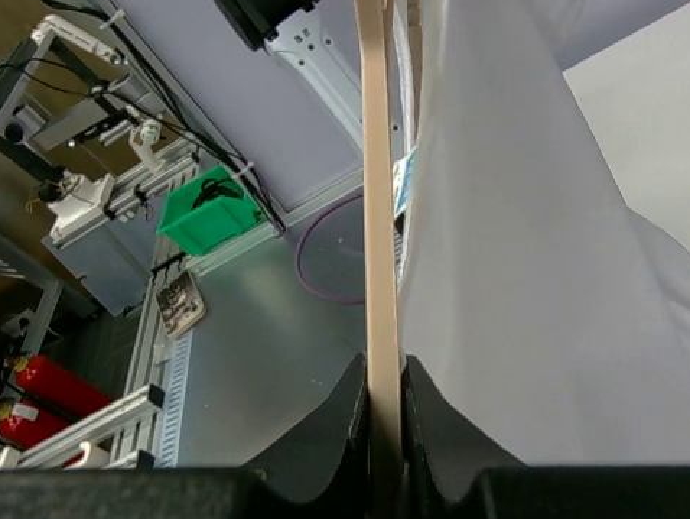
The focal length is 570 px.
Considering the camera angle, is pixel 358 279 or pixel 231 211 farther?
pixel 231 211

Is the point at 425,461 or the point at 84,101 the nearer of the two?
the point at 425,461

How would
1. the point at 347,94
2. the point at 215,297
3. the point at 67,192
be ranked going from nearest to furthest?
the point at 347,94 → the point at 215,297 → the point at 67,192

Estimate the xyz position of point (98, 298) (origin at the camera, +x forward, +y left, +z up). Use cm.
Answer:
(296.6, 124.3, -20.1)

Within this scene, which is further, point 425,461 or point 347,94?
point 347,94

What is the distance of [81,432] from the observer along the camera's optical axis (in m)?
0.835

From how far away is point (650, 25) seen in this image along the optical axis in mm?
791

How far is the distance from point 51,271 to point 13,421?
3.988 ft

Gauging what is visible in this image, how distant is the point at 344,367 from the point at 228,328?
0.250 meters

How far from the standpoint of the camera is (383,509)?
0.337ft

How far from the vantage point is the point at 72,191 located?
56.08 inches

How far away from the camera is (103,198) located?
142.7 centimetres

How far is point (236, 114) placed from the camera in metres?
0.865

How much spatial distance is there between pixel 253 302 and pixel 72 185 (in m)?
0.814

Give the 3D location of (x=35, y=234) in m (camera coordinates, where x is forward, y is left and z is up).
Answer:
(2.954, 1.542, 0.119)

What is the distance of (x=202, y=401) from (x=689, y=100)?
2.383 feet

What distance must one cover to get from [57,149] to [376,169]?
6.543 feet

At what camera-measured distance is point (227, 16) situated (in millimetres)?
579

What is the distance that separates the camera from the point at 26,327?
10.015ft

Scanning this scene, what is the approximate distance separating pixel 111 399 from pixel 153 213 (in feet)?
4.645

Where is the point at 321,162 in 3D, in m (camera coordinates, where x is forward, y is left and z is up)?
(0.933, 0.037, 0.156)

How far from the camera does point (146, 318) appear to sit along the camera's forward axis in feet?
3.268

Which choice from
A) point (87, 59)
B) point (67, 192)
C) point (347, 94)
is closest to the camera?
point (347, 94)
